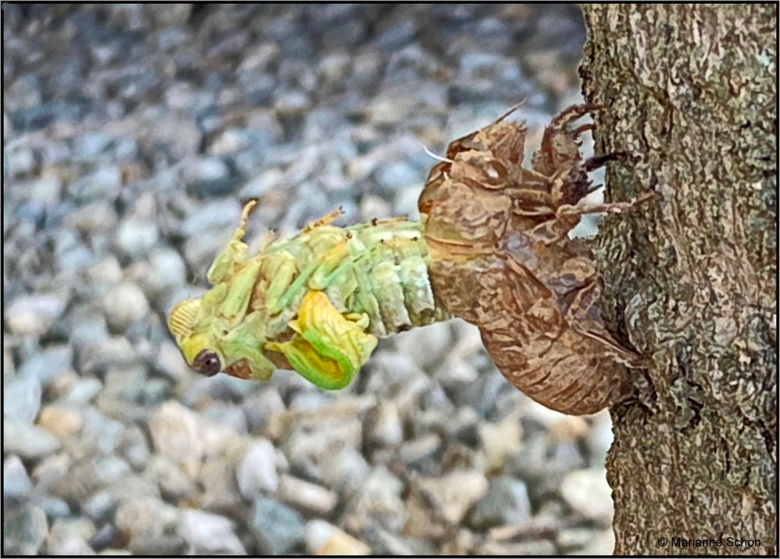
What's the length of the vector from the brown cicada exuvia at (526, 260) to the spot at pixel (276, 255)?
~2.6 centimetres.
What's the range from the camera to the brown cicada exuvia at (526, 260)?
~14.9 centimetres.
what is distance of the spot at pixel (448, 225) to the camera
~14.9 centimetres.
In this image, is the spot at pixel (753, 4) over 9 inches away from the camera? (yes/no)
No.
